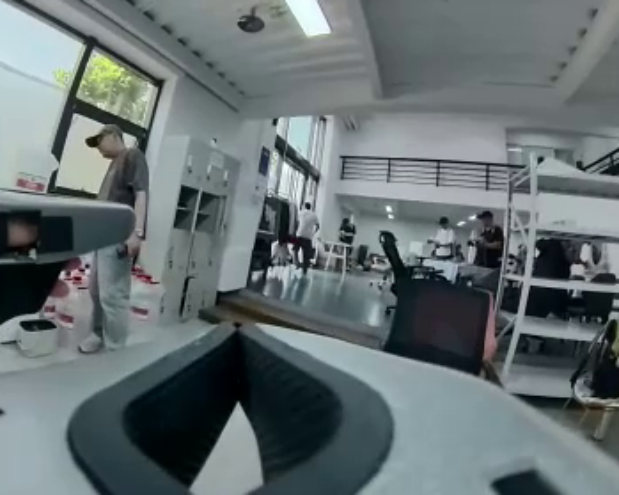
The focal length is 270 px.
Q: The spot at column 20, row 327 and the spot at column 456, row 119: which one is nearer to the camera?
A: spot at column 20, row 327
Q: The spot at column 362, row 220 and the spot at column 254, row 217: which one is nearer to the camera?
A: spot at column 254, row 217
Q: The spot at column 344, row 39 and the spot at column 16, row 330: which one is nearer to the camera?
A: spot at column 16, row 330
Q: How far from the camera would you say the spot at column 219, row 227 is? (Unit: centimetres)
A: 269
